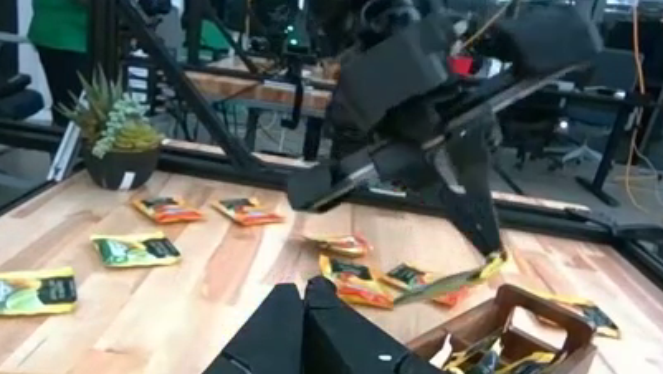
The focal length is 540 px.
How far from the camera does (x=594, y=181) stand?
4.241 metres

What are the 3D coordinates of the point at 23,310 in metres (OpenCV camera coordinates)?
(-0.232, 0.093, 0.374)

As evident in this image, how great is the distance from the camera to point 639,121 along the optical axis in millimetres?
4239

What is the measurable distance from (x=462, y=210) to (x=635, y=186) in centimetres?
472.6

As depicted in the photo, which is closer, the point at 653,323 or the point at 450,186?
the point at 450,186

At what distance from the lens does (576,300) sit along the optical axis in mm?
585

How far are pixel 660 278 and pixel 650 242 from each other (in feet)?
0.320

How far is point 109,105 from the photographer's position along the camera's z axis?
2.099ft

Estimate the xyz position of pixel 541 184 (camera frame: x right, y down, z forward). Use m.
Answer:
(1.429, -0.009, 3.952)

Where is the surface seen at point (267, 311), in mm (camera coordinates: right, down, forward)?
(-11, 21, 89)

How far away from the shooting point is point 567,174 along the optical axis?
14.488 feet

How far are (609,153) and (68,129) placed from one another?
4251 mm

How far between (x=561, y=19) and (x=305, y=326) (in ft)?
0.890

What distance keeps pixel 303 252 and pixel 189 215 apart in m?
0.142

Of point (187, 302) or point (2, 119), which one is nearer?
point (187, 302)

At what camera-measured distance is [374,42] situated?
1.087ft

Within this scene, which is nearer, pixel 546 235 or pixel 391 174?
pixel 391 174

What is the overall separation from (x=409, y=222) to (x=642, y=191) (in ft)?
14.177

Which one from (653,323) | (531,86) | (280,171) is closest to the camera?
(531,86)

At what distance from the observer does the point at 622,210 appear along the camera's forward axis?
391.2cm

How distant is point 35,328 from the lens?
36.2 cm

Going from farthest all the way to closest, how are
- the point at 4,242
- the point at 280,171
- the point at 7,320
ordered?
the point at 280,171 > the point at 4,242 > the point at 7,320

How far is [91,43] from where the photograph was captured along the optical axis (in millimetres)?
688
